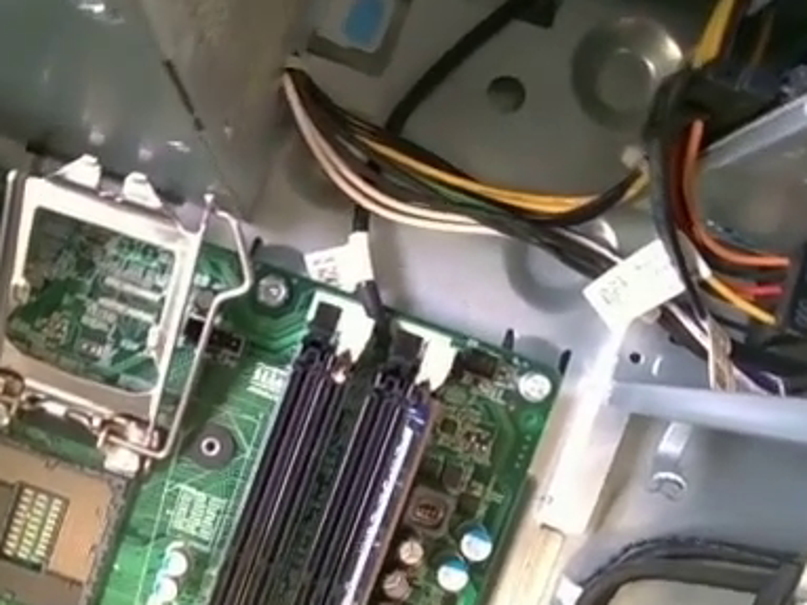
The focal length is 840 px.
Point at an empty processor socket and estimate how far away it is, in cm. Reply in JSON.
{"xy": [41, 513], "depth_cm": 22.0}
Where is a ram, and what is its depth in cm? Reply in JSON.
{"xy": [384, 496], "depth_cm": 19.6}
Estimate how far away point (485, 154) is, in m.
0.220
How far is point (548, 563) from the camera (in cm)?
23.3
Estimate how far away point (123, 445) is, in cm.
21.4
